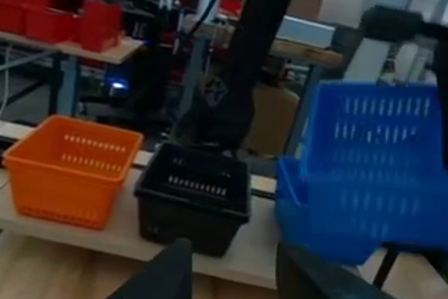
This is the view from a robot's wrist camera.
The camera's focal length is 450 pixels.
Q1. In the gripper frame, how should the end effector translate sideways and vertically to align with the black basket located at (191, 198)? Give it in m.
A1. Go 0.020m left and 0.104m down.

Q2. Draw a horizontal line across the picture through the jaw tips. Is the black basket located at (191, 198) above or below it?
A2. In the picture, the black basket located at (191, 198) is above the jaw tips.

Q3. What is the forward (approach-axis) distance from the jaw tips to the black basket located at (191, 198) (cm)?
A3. 30.4cm ahead.

